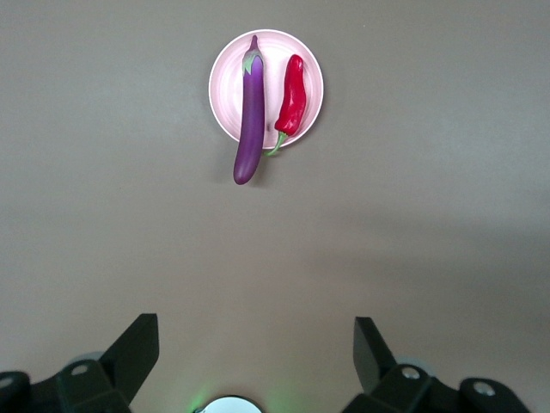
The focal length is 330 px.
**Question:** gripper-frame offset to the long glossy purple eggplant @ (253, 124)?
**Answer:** left 3.1 centimetres; up 17.0 centimetres; forward 40.4 centimetres

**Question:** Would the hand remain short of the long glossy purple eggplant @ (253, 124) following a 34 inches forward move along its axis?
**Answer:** nope

